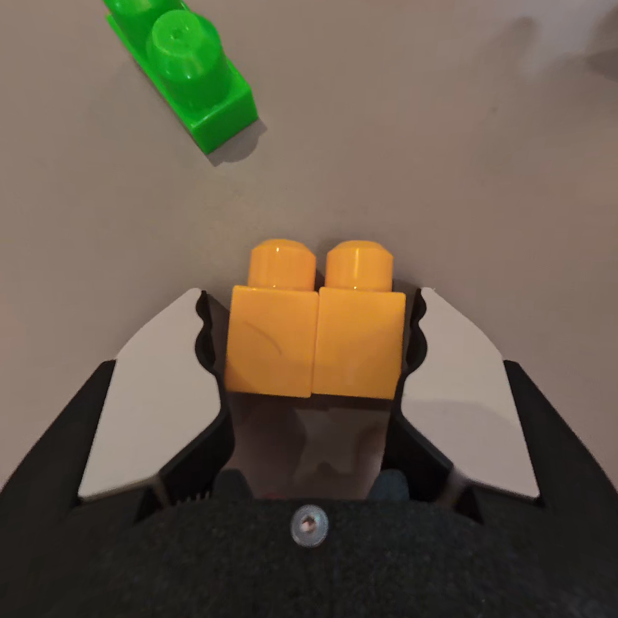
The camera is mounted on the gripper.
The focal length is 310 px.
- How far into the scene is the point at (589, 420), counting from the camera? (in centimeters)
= 13.7
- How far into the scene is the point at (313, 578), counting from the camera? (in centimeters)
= 4.3
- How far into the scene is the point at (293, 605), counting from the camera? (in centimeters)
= 4.1
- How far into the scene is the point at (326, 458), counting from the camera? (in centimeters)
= 13.8
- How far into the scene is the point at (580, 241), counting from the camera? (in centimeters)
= 14.3
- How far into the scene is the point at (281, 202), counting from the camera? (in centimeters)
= 14.7
